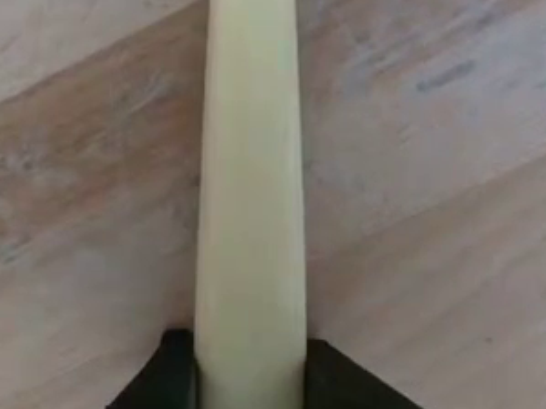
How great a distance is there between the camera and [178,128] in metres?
0.085

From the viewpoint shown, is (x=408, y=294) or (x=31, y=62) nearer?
(x=31, y=62)

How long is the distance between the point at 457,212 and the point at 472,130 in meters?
0.013

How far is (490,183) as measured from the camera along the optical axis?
0.313ft

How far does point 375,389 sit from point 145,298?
3.8 centimetres

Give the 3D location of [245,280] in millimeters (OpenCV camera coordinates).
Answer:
(-4, 11, 86)

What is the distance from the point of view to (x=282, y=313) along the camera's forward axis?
0.088m

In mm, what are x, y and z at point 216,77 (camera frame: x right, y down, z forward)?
(-8, -17, 81)

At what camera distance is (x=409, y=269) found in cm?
9.8

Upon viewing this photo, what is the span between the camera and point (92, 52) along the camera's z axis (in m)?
0.080

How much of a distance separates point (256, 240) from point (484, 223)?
0.038 meters

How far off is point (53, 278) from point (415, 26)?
0.064 metres

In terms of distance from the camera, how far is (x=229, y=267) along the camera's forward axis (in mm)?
85

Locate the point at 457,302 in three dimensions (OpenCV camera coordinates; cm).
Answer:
(3.0, 1.6, 10.1)

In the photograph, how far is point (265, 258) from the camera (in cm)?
8.5

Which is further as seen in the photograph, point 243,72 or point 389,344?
point 389,344

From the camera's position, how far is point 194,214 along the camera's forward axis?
0.089 metres

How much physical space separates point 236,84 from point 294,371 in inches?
1.73

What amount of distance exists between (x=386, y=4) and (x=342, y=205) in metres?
0.029

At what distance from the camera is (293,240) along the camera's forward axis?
0.284 feet
